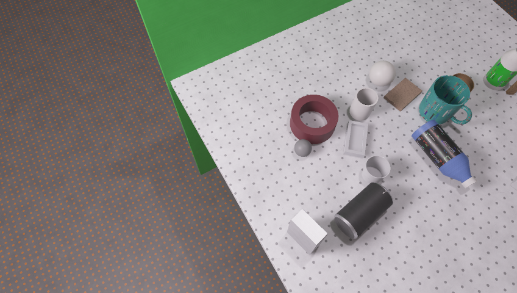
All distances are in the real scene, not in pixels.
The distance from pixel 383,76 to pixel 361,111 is 0.117 m.
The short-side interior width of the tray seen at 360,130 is 0.033 m.
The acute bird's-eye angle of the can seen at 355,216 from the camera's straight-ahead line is 49 deg.
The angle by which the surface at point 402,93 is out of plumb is 90 deg.
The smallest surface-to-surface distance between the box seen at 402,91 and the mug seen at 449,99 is 0.016 m.
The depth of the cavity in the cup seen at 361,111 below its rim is 0.062 m.
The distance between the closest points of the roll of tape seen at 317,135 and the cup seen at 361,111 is 0.045 m.
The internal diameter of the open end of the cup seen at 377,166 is 0.053 m.
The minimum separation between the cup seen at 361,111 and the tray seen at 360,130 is 0.014 m.
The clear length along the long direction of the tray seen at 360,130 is 0.074 m.
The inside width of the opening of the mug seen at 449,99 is 0.081 m.
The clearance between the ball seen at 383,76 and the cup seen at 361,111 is 0.054 m.
